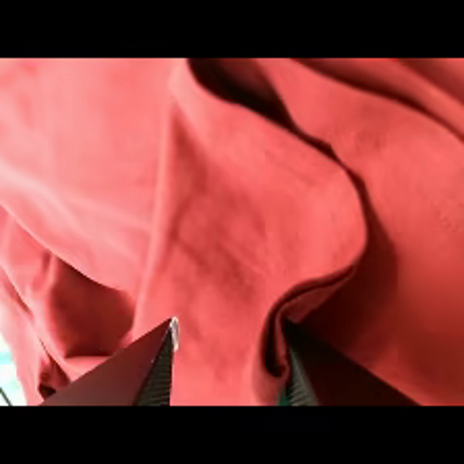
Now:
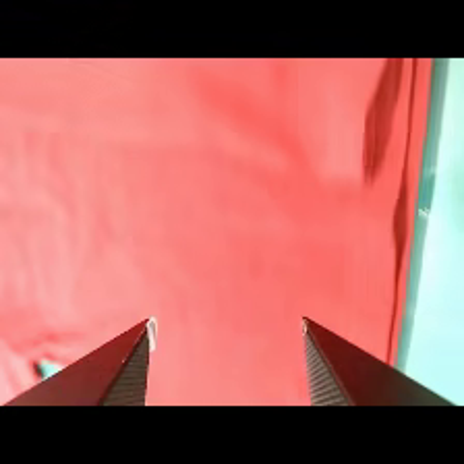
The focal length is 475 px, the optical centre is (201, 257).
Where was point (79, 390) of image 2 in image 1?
on the gripper
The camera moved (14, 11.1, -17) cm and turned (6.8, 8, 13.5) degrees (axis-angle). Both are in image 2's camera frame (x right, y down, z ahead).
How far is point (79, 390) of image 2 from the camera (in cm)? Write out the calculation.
Match in image 1: it moves with the camera, so can't triangulate
Estimated depth ≈ 11.0 cm
